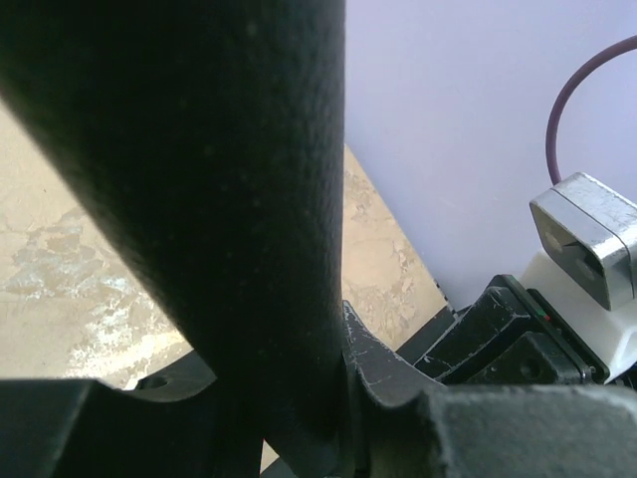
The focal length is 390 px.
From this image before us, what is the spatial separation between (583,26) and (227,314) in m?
0.725

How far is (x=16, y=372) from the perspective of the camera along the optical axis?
0.313 meters

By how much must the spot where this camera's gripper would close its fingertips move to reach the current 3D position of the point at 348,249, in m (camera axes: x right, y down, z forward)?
(0.048, -0.012, 0.501)

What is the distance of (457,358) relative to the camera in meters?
0.183

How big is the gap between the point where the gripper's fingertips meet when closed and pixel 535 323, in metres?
0.102

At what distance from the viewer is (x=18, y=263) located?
35.0 cm

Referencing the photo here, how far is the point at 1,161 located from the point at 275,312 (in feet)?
1.513

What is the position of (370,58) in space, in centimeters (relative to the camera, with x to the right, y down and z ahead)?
(9.5, -37.9, 79.5)

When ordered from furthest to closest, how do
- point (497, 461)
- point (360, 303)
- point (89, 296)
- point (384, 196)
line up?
point (384, 196), point (360, 303), point (89, 296), point (497, 461)

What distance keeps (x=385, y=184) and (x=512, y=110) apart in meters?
0.284

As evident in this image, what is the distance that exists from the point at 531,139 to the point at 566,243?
58.3 centimetres

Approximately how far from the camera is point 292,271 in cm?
5.8

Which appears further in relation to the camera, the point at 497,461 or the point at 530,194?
the point at 530,194

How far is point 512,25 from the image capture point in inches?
24.60

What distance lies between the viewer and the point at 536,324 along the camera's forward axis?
166 mm

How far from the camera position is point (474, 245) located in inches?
29.64

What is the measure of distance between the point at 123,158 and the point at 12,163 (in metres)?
0.466

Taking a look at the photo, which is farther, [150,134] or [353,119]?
[353,119]

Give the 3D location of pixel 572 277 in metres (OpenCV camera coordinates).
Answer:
(0.107, 0.015, 0.166)

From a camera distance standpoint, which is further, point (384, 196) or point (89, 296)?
point (384, 196)

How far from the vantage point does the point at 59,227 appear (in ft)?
1.270

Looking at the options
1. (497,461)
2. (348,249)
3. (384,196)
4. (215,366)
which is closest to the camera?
(497,461)

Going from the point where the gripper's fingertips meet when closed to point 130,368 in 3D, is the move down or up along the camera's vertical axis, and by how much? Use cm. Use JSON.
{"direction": "down", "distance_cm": 9.6}

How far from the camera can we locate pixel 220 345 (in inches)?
2.48

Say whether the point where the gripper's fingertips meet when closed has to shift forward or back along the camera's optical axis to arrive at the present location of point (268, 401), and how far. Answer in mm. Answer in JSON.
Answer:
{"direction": "back", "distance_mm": 67}

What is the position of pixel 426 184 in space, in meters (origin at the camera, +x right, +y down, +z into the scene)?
(0.206, -0.116, 0.785)

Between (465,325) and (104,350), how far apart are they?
0.330 m
